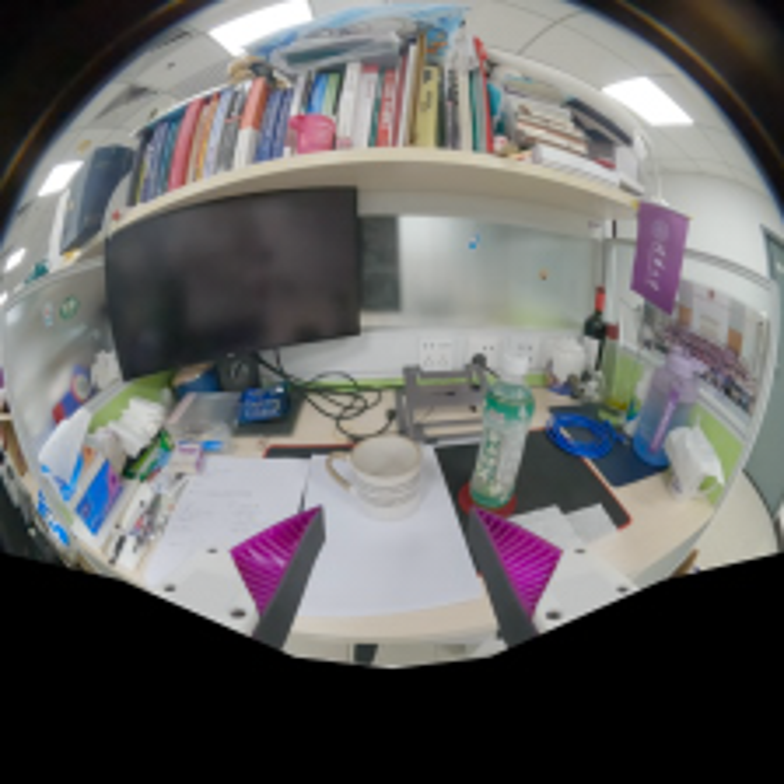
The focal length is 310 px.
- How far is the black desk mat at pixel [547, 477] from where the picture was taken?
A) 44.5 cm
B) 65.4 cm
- A
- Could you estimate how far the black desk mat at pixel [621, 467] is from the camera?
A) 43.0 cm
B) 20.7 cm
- A
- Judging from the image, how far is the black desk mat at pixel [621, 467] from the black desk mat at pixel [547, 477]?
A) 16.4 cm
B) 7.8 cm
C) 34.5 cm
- A
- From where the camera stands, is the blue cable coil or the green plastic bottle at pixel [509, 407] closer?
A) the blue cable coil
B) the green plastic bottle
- B
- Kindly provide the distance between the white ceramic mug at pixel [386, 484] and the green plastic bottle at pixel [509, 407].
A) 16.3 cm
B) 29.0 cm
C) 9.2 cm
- A
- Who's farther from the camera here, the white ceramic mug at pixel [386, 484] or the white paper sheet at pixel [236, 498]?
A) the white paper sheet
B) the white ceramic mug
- A
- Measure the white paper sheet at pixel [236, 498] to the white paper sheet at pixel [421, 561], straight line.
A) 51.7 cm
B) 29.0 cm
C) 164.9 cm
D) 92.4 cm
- B
